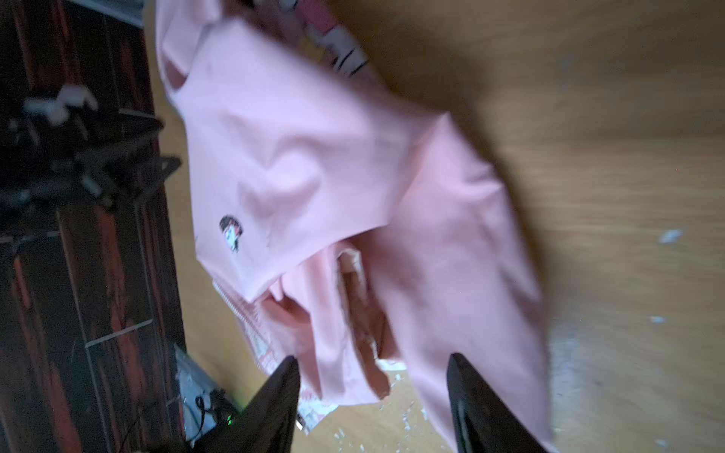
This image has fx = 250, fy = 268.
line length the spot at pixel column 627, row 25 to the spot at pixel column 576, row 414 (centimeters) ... 23
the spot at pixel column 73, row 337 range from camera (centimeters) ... 52
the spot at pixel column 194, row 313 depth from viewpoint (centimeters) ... 56
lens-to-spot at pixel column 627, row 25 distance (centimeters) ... 14
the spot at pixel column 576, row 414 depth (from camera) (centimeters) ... 17
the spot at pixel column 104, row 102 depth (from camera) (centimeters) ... 52
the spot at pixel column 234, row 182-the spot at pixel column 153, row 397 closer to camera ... spot at pixel column 234, row 182
